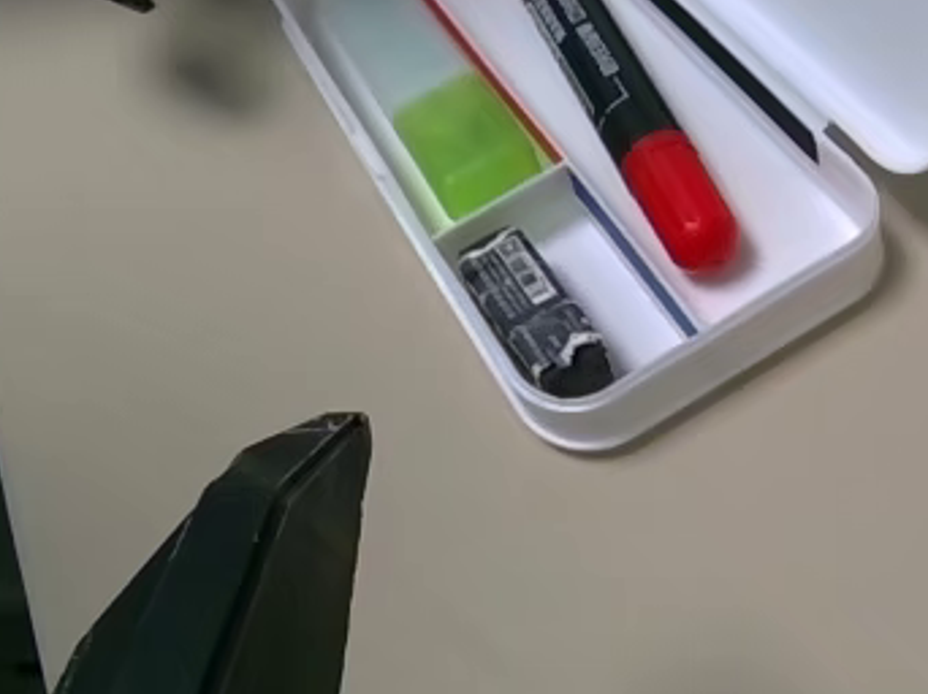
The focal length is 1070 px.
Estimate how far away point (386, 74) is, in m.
0.282
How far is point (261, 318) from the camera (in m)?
0.255
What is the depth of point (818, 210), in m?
0.229
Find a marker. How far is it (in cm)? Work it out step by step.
Location: (660, 166)
Edge pixels: (593, 115), (652, 82)
Apparent size = sqrt((652 - 593)^2 + (115 - 82)^2) = 68 px
Real size: about 1.6 cm
Depth = focal length * real size / apparent size = 1070 * 1.6 / 68 = 25.2 cm
